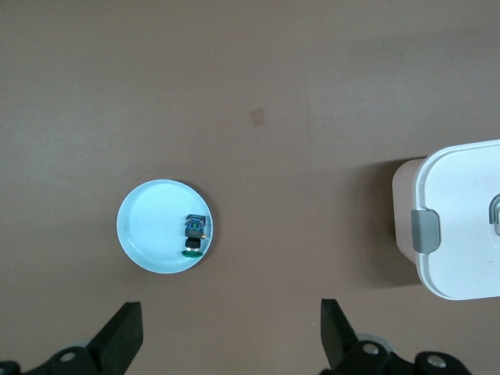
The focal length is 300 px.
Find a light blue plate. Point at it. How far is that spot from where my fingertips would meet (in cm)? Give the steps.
Where the fingertips would meet: at (233, 305), depth ~ 16.4 cm
Light blue plate: at (153, 212), depth ~ 59.4 cm
Forward = object depth - fingertip depth = 59.4 - 16.4 = 43.0 cm
Right of the fingertips ~ -18.4 cm
Down from the fingertips ~ -1.9 cm
Straight-line distance = sqrt(forward**2 + right**2 + down**2) = sqrt(43.0**2 + (-18.4)**2 + (-1.9)**2) = 46.8 cm
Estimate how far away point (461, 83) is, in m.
0.570
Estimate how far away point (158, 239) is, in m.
0.600
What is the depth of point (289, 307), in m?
0.618
